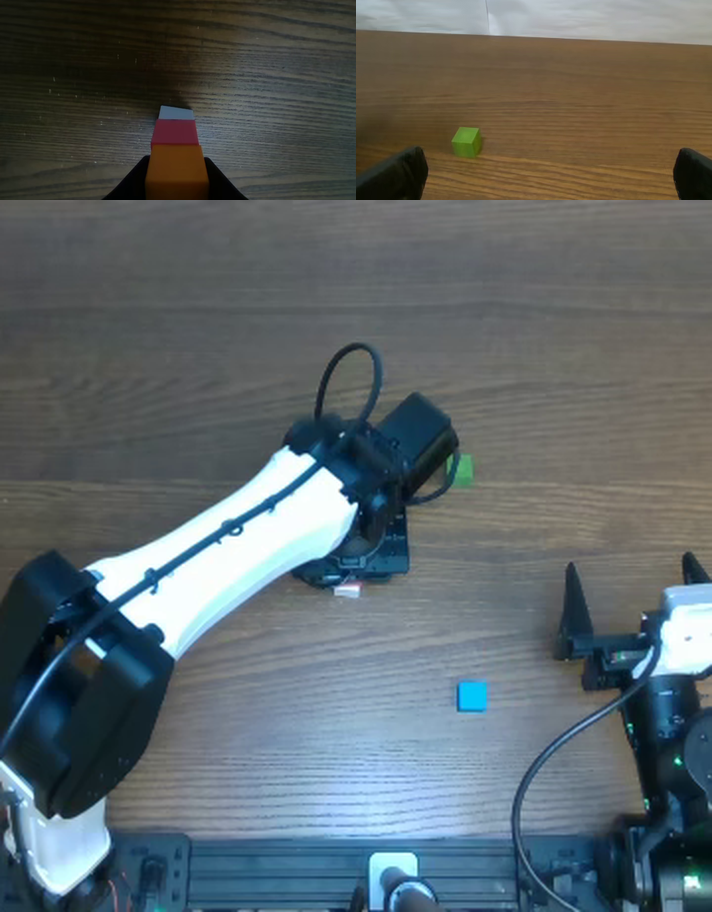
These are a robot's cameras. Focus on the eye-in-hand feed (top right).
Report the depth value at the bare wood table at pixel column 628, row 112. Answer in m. 0.395 meters.
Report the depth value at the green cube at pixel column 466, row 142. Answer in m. 0.305 meters.
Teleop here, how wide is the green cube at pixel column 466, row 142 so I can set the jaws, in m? 0.037 meters.
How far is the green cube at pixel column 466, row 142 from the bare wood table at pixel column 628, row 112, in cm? 24.3 centimeters.
